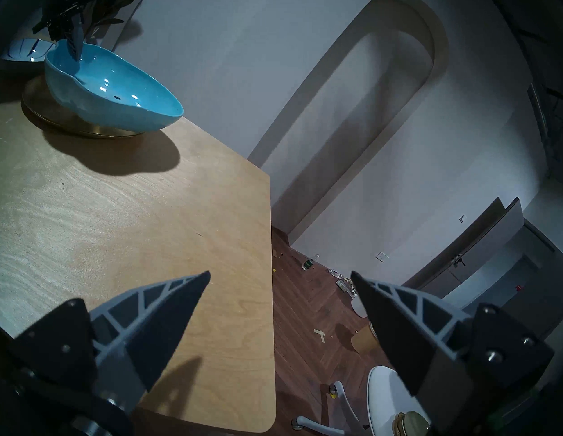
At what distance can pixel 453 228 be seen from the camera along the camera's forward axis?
2539 millimetres

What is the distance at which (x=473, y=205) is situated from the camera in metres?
2.391

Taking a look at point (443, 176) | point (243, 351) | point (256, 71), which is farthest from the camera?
point (443, 176)

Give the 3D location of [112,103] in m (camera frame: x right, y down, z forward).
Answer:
(-0.180, -0.122, 0.201)

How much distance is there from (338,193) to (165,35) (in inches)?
70.64

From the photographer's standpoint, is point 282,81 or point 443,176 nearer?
point 282,81

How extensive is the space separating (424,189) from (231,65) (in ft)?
6.276

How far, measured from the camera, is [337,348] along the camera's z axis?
4.799 ft

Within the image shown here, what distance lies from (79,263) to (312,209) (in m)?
2.028

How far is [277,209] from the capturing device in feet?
6.957

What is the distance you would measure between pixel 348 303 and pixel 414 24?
2.466 meters

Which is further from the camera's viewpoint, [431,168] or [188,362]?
[431,168]

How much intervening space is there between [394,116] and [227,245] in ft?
6.517

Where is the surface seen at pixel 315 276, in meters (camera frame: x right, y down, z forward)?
(0.317, 0.543, 2.021)

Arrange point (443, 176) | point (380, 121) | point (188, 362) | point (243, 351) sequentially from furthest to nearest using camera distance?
point (443, 176) → point (380, 121) → point (243, 351) → point (188, 362)

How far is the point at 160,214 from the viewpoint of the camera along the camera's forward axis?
0.852ft

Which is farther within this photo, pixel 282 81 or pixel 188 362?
pixel 282 81

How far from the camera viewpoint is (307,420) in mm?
827

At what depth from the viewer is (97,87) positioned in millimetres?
299

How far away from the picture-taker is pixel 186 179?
1.162ft

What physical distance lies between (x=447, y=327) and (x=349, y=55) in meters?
1.942

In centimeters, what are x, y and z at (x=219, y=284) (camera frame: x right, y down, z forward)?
(-7.0, 7.5, 24.3)

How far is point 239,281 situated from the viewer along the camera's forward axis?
0.266m
